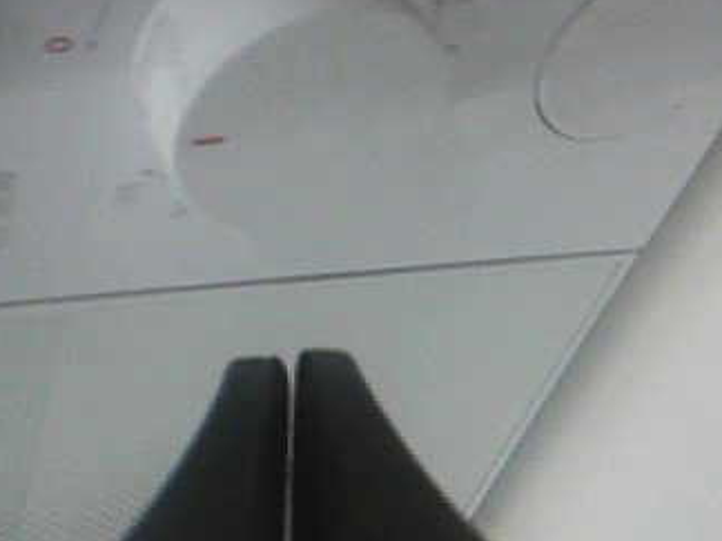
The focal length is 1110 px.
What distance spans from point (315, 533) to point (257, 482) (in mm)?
10

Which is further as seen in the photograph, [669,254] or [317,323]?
[669,254]

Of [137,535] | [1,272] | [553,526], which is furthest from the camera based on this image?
[553,526]

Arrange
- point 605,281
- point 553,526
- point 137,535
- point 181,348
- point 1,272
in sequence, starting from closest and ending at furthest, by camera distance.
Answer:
point 137,535 → point 1,272 → point 181,348 → point 605,281 → point 553,526

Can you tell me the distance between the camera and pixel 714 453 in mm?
225

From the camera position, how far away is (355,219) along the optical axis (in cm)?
17.1

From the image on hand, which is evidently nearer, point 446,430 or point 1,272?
point 1,272

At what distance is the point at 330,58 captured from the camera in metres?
0.124

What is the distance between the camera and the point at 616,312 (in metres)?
0.226

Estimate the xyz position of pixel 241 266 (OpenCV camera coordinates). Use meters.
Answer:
(-0.018, -0.001, 0.167)

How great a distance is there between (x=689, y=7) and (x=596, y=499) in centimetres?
12.5

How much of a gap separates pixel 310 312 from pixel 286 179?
5.0cm

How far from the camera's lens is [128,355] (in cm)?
17.2

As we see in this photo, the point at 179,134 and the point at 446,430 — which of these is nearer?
the point at 179,134

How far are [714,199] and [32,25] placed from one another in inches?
5.66

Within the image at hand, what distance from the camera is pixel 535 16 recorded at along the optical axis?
6.16 inches

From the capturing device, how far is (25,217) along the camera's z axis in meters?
0.144

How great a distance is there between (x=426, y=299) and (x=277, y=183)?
63 millimetres

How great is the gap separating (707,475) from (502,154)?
89mm

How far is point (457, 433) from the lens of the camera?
226 millimetres

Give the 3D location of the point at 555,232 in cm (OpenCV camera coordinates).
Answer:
(3.3, -0.7, 19.4)

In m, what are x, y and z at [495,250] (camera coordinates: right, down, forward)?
(0.023, -0.004, 0.190)

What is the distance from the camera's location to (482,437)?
23.0 cm
